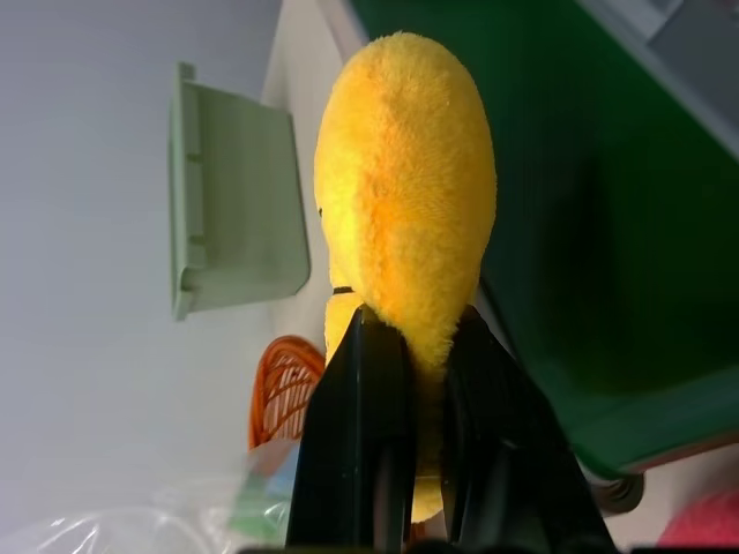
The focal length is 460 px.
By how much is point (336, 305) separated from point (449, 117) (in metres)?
0.039

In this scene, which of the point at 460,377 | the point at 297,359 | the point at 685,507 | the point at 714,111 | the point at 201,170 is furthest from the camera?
the point at 201,170

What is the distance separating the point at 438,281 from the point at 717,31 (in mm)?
84

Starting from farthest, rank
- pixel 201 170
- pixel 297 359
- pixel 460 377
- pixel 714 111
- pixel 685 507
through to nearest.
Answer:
1. pixel 201 170
2. pixel 297 359
3. pixel 685 507
4. pixel 714 111
5. pixel 460 377

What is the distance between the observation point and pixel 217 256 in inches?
17.46

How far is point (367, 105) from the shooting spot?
0.075 m

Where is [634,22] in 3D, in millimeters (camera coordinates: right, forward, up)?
(64, 108, 62)

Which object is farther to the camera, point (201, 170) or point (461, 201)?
point (201, 170)

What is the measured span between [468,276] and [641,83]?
0.248 feet

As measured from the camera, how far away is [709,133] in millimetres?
94

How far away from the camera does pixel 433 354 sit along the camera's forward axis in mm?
69

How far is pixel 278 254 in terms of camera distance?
1.569 feet

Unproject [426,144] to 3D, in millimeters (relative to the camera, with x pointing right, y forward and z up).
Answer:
(9, 71, 21)

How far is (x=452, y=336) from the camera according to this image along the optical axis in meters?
0.070

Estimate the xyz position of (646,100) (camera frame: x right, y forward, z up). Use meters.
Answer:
(0.065, 0.105, 0.042)

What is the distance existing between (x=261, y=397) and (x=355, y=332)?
15.42 inches

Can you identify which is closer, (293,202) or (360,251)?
(360,251)

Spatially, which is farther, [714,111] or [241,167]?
[241,167]

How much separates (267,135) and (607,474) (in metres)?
0.511

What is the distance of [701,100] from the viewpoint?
0.309 feet

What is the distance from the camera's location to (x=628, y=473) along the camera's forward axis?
11.8 centimetres

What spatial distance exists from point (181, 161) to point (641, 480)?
18.24 inches

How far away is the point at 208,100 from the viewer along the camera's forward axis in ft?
1.684
